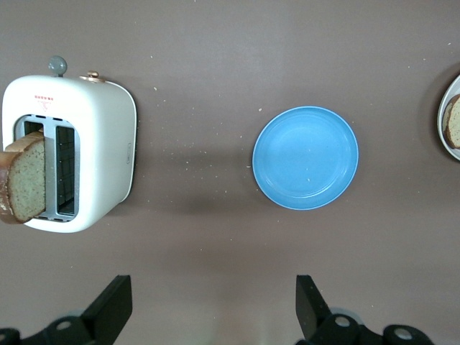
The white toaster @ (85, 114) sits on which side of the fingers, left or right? left
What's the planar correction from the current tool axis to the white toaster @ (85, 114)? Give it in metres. left: 0.185 m, up: 0.125 m
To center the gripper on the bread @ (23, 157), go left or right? left
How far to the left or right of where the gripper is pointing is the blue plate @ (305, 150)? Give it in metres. right: 0.150 m
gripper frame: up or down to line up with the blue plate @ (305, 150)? up
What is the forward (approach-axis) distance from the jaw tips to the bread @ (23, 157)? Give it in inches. approx. 7.1 in
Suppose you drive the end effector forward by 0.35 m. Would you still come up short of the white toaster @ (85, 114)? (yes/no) no
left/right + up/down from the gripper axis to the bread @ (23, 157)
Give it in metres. left: 0.246 m, up: 0.069 m
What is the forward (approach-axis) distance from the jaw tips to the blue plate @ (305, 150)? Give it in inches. approx. 14.9 in
